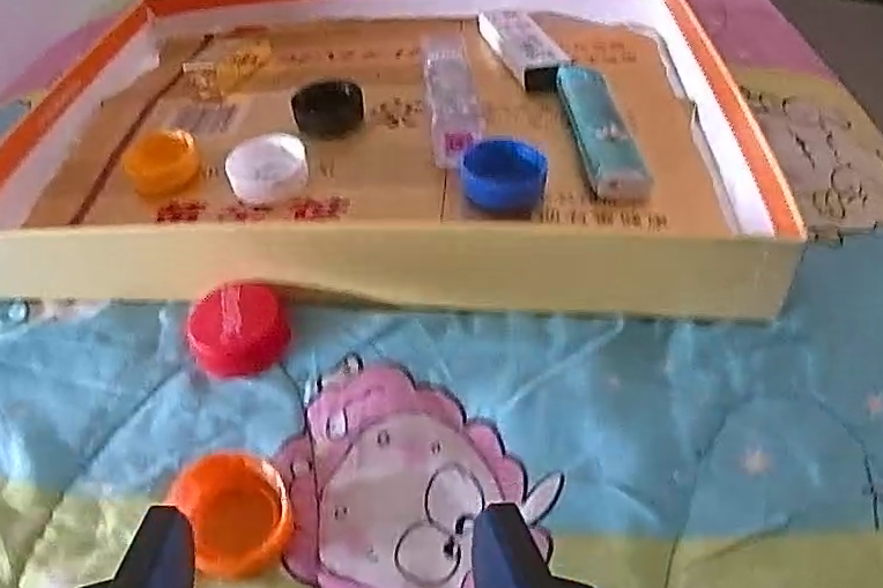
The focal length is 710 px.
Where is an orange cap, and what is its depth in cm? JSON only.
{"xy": [232, 498], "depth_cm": 17.2}
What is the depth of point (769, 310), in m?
0.19
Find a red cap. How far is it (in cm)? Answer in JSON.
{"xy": [239, 330], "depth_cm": 20.5}
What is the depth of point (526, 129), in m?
0.27
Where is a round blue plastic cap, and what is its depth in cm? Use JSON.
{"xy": [503, 175], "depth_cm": 24.8}
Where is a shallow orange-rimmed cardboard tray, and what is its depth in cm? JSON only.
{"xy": [187, 243], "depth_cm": 21.2}
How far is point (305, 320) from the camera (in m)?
0.22
